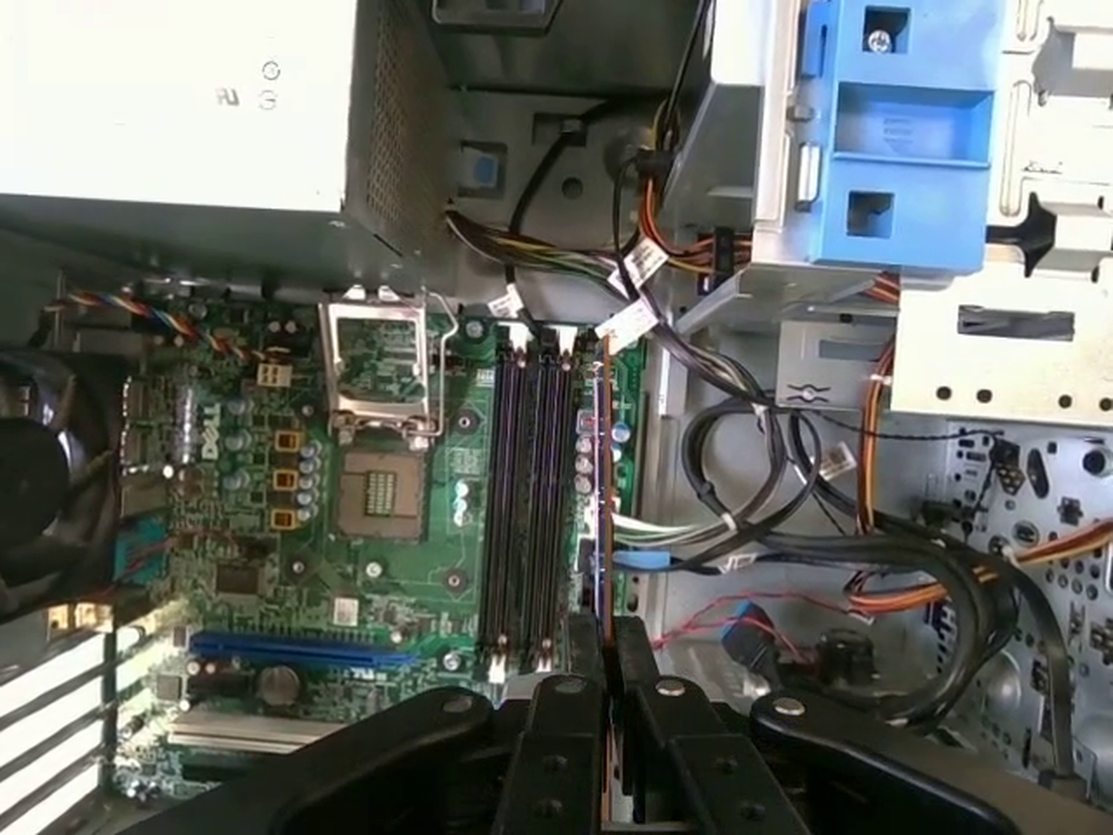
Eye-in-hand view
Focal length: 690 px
Teleop here, how wide is the chip socket @ (379, 505) so I can set the jaws?
A) 1.6 inches B) 1.0 inches
A
Along the viewing direction, how far away is the chip socket @ (379, 505)?
A) 22.5 inches B) 12.8 inches
B
Depth reading at the green motherboard @ (306, 566)?
A) 12.9 inches B) 19.0 inches
A
